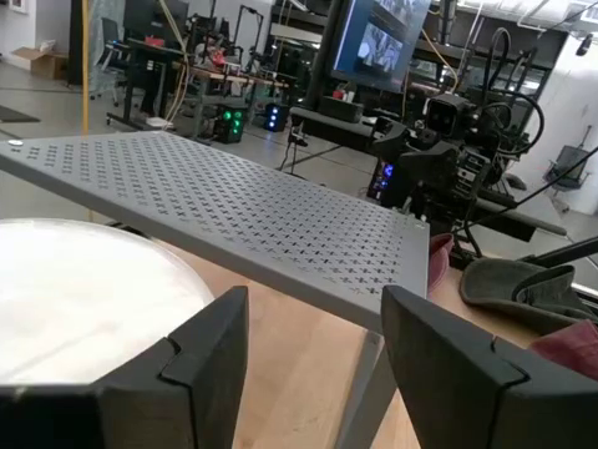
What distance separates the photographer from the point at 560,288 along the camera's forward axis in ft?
2.116

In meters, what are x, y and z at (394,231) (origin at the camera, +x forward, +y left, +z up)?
(0.337, -0.078, -0.006)

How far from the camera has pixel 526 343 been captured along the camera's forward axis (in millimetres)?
525

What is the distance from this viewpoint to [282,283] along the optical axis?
0.223 metres

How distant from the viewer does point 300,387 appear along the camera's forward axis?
36.2 cm

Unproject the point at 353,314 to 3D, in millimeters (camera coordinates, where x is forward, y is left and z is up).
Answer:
(214, -28, -47)

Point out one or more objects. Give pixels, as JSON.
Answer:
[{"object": "grey perforated metal stand", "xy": [211, 198]}]

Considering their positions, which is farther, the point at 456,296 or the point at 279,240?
the point at 456,296

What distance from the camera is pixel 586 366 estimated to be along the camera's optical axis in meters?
0.443

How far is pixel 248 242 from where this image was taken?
0.802 feet

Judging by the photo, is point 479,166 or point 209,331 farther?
point 479,166

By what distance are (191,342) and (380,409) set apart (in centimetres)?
19.5

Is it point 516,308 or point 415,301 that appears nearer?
point 415,301

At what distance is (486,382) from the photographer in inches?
2.47

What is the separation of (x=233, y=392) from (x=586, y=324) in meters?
0.521

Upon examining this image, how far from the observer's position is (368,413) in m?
0.236

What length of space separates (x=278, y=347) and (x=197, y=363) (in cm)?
35.5

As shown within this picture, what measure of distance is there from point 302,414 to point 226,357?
0.956 feet
